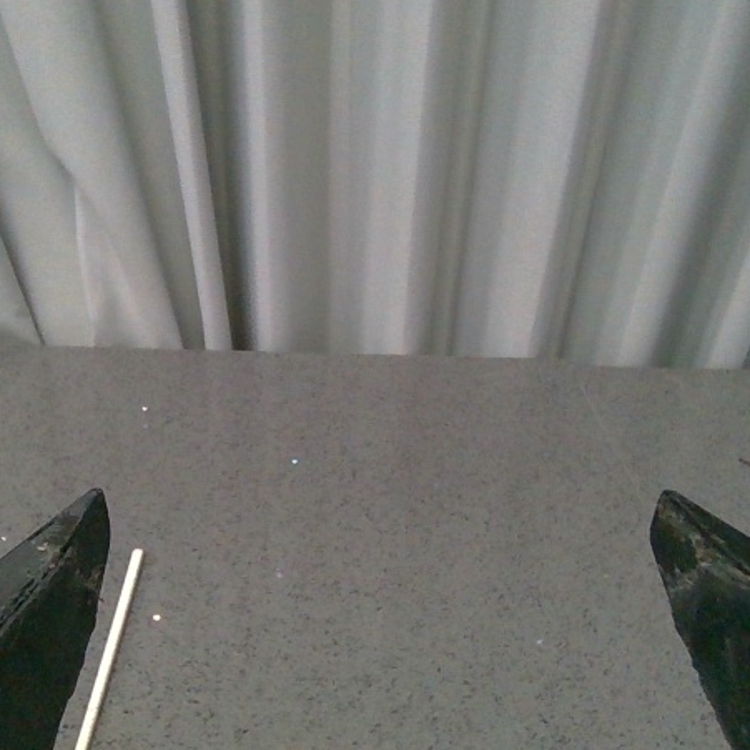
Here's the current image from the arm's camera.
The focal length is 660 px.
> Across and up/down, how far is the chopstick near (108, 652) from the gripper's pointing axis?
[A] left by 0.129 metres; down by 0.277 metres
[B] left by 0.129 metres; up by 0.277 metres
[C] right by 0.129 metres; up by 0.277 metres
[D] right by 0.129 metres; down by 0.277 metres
A
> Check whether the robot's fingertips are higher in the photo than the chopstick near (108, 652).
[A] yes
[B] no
A
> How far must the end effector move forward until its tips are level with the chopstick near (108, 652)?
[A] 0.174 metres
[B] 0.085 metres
A
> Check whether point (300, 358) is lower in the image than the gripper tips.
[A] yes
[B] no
B
